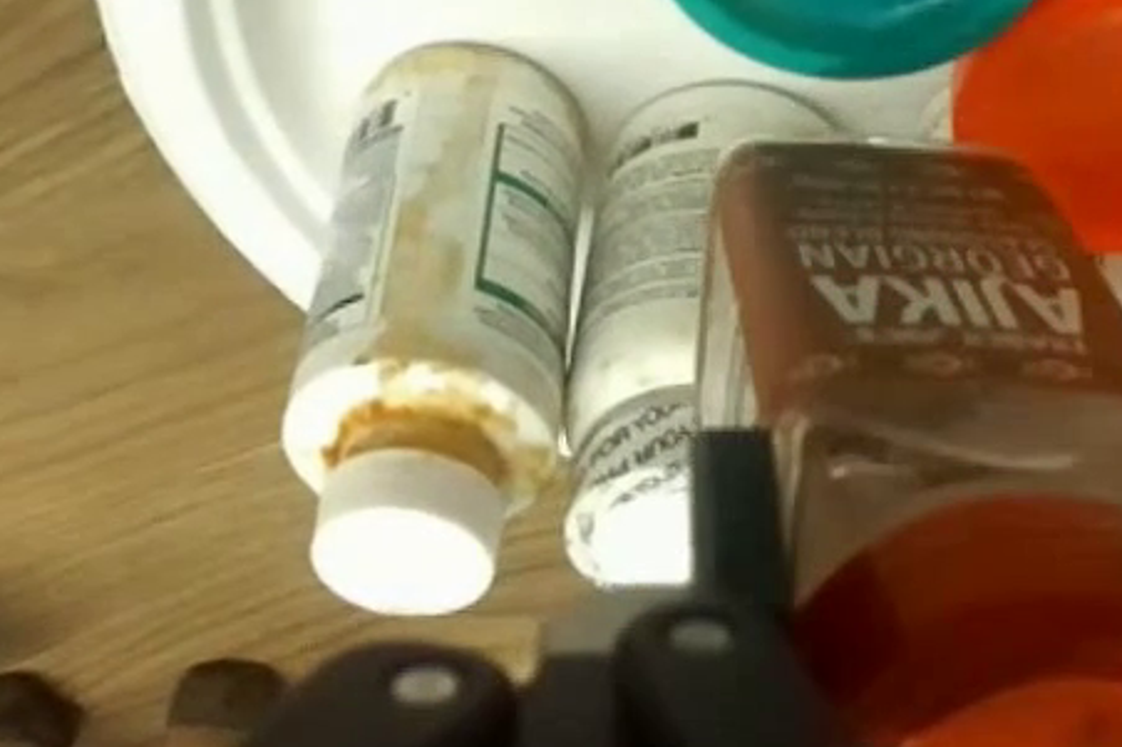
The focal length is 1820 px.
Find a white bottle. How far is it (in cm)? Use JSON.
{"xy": [428, 388], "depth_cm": 26.5}
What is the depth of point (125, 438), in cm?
41.6
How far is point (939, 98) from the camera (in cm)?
30.4
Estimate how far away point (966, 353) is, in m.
0.17
